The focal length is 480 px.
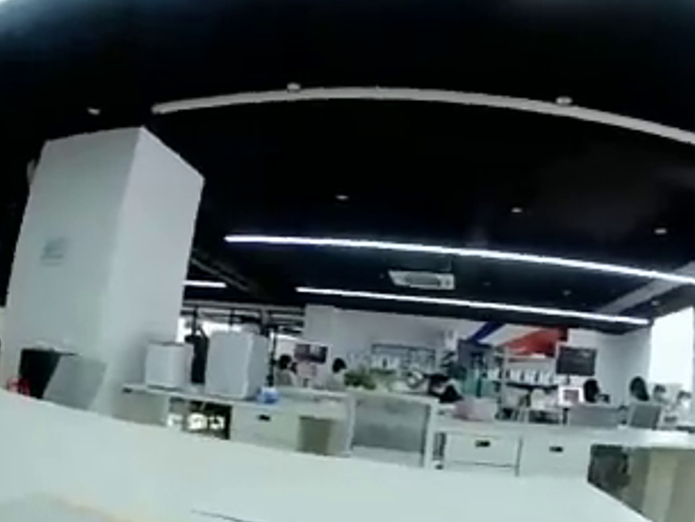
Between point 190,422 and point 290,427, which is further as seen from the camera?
point 190,422

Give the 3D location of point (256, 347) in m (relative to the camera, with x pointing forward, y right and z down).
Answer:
(2.834, -0.551, 0.516)

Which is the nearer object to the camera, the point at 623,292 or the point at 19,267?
the point at 19,267

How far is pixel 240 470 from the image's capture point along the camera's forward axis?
901 millimetres

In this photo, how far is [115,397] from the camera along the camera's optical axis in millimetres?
2932

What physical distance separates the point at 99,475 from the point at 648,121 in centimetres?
346.1

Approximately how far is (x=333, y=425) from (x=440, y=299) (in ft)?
9.953

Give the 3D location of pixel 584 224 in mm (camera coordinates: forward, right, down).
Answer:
(4313, 2306, -422)

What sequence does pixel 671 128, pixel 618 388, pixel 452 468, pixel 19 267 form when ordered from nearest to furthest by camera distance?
1. pixel 452 468
2. pixel 671 128
3. pixel 19 267
4. pixel 618 388

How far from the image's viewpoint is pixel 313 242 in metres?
5.345

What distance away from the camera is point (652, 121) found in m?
2.716

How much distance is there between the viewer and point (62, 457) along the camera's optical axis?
73.4 cm

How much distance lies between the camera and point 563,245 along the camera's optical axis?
4797 mm

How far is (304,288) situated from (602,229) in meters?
3.400

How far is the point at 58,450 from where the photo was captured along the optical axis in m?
0.780

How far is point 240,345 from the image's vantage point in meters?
2.776

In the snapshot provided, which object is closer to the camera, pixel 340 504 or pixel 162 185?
pixel 340 504

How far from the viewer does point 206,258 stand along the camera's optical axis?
5.499 metres

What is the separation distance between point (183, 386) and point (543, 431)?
2.241 metres

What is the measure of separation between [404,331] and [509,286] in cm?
133.2

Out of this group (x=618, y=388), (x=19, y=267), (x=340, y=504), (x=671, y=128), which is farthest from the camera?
(x=618, y=388)

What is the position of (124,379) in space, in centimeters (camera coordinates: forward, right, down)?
(304.9, -157.8, 78.9)

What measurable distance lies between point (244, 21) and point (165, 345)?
2.056 m
